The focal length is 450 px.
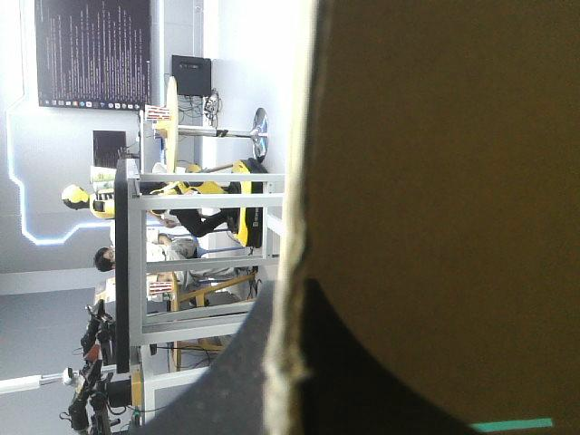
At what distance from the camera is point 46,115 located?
4.43 m

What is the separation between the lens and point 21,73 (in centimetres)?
432.8

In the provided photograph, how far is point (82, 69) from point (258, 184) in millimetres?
2649

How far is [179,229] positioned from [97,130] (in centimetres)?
157.5

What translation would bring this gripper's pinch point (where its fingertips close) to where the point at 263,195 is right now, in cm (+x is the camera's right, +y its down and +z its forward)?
(-9.7, -3.0, 172.6)

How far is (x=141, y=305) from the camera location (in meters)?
1.59

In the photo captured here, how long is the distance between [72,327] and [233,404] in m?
4.47

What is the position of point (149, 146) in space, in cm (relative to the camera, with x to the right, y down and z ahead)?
(-134.9, -48.2, 444.4)

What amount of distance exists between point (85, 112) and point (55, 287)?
6.054 ft

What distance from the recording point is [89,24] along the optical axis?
437.2 centimetres

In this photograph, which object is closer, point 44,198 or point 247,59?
point 247,59

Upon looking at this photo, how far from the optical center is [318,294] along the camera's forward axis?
0.10 m

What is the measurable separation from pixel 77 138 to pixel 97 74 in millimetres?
664

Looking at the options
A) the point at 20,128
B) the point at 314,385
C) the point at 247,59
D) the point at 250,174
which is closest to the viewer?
the point at 314,385

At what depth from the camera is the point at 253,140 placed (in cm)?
332.2

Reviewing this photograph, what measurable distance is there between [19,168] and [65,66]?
3.608ft

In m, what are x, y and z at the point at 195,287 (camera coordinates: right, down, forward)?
(-0.727, 0.741, 3.582)

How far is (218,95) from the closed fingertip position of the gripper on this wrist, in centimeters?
452.6

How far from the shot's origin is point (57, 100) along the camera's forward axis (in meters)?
4.43

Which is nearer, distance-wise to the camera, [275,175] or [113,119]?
[275,175]

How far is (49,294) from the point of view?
4.53 meters

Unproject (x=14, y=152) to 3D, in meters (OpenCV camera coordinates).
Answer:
(-2.661, -0.415, 4.426)

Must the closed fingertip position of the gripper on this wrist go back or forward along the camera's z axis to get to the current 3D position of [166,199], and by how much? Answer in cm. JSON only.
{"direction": "forward", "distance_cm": 154.9}

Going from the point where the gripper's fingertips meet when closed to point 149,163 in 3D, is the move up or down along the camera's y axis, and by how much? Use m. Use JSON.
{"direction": "up", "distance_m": 0.345}

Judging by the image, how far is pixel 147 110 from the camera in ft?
10.01

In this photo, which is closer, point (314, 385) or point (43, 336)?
point (314, 385)

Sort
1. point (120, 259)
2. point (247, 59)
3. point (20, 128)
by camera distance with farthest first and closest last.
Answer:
1. point (20, 128)
2. point (247, 59)
3. point (120, 259)
